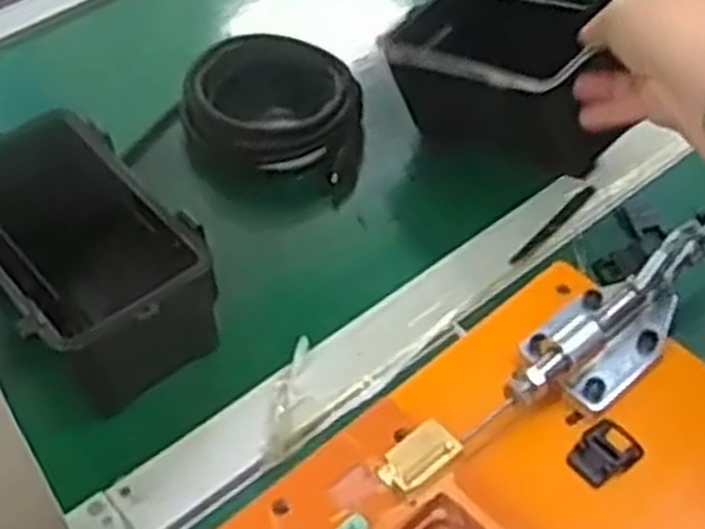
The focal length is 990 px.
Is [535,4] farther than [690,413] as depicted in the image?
Yes

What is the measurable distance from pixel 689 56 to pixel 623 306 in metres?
0.124

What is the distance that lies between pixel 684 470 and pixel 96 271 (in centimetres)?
35.0

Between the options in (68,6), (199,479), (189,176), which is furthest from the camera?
(68,6)

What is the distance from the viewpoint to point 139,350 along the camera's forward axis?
555 millimetres

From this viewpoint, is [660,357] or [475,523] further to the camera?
[660,357]

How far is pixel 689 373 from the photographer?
0.477 m

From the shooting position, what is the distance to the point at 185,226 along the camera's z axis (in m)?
0.558

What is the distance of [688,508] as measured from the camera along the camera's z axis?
1.413 ft

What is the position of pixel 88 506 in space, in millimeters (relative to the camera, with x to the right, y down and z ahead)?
(-139, 128, 525)

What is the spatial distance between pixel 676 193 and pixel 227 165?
306 mm

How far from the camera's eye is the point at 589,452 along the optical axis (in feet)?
1.463

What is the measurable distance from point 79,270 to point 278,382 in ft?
0.451

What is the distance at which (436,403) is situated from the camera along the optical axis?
50.1cm

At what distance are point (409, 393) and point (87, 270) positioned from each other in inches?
8.48

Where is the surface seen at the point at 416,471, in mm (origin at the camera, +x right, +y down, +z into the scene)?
(27, 87, 413)

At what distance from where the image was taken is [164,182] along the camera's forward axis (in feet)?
2.316

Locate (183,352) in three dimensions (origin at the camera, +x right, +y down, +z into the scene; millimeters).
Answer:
(-97, 50, 568)

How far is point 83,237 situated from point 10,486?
20.7cm

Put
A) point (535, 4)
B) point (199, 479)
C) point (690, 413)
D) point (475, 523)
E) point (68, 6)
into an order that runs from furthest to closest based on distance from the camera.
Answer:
point (68, 6) → point (535, 4) → point (199, 479) → point (690, 413) → point (475, 523)

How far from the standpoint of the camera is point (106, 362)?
1.796 feet

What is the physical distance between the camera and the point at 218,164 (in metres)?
0.699

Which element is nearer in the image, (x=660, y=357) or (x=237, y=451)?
(x=660, y=357)
